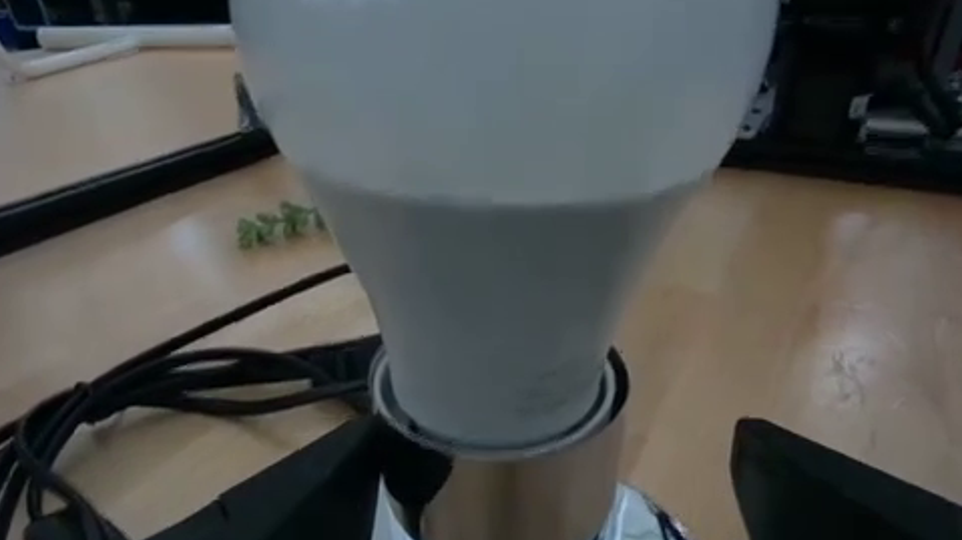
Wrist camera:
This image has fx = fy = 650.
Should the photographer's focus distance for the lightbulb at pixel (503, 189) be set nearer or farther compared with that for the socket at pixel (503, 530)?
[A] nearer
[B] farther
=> [A] nearer
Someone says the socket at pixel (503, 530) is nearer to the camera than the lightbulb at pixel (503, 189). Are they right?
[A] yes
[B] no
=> [B] no
